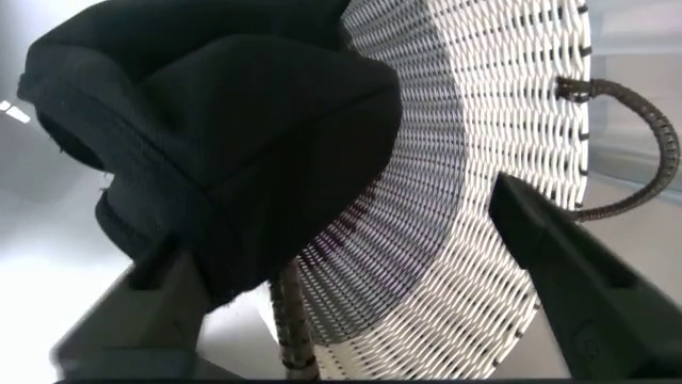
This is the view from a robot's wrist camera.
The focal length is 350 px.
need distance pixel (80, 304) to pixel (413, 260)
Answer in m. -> about 0.518 meters
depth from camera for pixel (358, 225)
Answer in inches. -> about 23.1 inches
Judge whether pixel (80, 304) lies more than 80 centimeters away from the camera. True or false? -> false
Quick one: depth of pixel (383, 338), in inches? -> about 18.0 inches
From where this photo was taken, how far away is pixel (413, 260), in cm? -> about 49.7 centimeters
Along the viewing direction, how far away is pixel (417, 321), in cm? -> about 45.2 centimeters
